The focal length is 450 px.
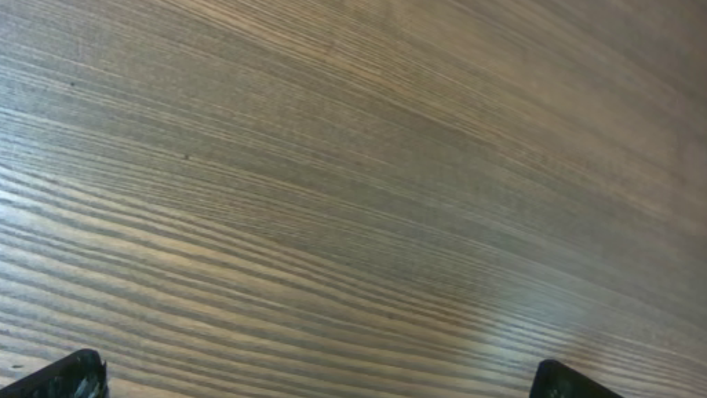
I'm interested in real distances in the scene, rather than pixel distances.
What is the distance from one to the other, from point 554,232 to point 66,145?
343 millimetres

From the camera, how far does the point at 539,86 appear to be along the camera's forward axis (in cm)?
39.2

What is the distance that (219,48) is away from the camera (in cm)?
27.1

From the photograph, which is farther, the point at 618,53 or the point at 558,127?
the point at 618,53

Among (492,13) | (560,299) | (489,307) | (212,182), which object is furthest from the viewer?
(492,13)

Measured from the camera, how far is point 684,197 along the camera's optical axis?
0.452 metres

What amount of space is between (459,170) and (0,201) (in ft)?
0.920

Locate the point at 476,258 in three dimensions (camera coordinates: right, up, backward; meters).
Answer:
(0.087, -0.043, -0.324)

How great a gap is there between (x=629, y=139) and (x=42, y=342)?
482mm

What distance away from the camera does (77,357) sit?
0.081 metres

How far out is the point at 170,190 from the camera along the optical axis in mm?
240

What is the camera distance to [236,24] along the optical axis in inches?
11.01

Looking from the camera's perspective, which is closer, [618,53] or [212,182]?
[212,182]

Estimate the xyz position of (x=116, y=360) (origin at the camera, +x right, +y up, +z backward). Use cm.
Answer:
(-11.8, -8.0, -21.1)

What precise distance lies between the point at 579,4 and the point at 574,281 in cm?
26.4

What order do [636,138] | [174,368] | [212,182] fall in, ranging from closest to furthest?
[174,368] → [212,182] → [636,138]

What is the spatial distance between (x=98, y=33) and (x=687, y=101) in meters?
0.547

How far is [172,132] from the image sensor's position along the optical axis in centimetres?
24.8

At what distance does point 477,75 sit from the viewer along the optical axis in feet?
1.188

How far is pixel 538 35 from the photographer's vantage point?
0.406 m

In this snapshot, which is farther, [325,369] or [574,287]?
[574,287]

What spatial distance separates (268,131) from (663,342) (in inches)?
14.96

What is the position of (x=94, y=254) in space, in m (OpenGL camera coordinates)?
(-0.132, -0.028, -0.217)
